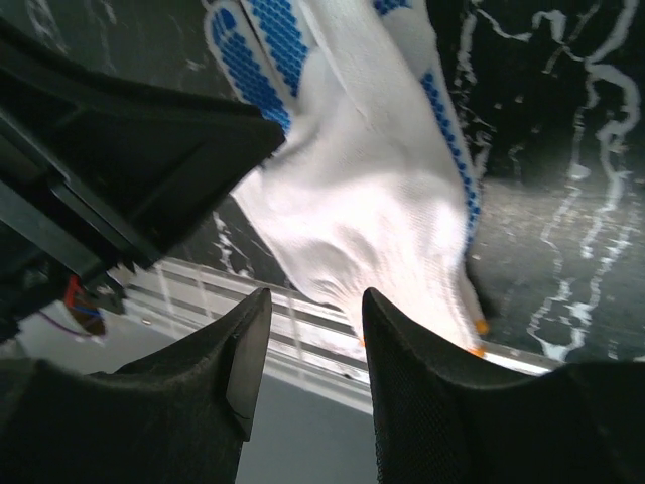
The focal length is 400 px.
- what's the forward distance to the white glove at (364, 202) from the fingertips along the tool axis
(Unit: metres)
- Roughly 0.066 metres.
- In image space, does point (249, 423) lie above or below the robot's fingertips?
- Point (249, 423) appears below the robot's fingertips in the picture.
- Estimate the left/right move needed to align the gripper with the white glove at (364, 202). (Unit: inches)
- Something like 0.9 inches right.
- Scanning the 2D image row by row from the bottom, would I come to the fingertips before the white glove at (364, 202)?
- Yes.
